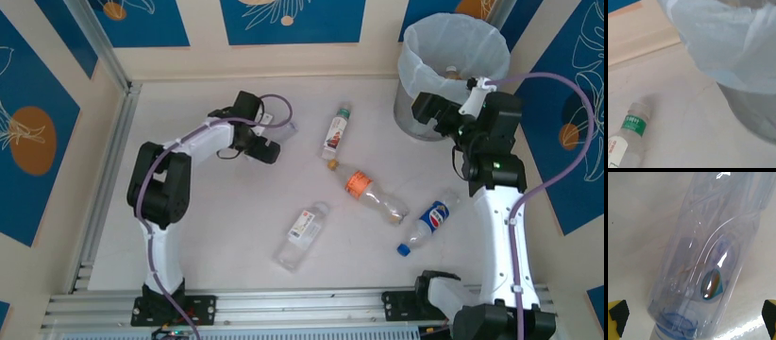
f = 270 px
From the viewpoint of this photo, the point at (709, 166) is 427 mm away.
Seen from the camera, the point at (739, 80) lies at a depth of 257 mm.
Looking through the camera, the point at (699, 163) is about 435 mm away.
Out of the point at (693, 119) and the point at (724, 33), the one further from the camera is the point at (693, 119).
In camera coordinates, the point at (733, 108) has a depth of 446 mm.
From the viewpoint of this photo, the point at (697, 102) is 502 mm away.
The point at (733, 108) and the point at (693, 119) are 76 mm apart.
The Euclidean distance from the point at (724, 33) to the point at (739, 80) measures 67 mm.
